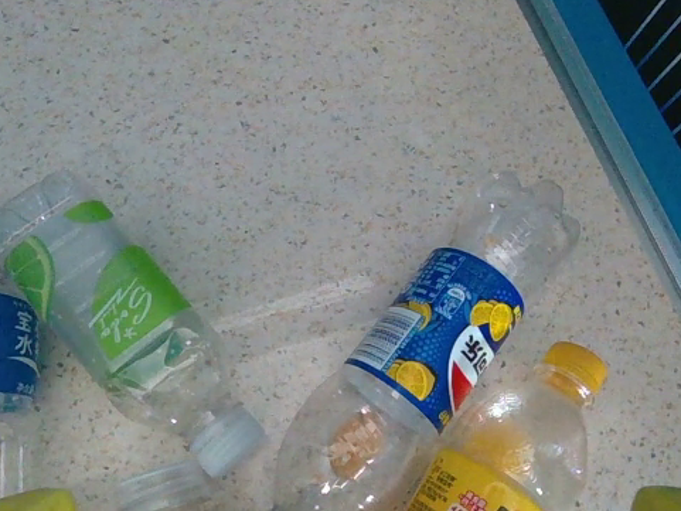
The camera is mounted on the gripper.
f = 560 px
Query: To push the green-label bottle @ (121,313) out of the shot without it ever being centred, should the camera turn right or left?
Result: right
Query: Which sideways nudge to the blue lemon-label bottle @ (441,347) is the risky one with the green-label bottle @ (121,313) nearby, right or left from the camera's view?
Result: left
